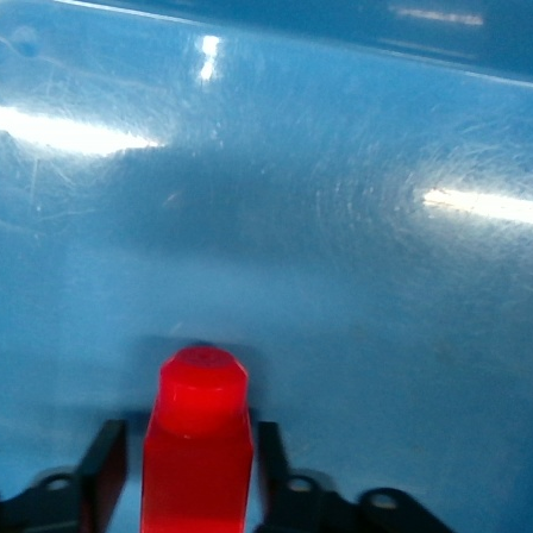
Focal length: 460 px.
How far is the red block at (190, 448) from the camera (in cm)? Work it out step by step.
True span: about 3.2 cm
Opposite edges: (143, 447), (253, 451)
Apparent span = sqrt((253 - 143)^2 + (451 - 447)^2) = 110 px
Depth = focal length * true span / apparent span = 460 * 3.2 / 110 = 13.4 cm
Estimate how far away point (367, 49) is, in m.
0.13
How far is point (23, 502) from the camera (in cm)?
11.4
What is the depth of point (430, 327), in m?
0.15
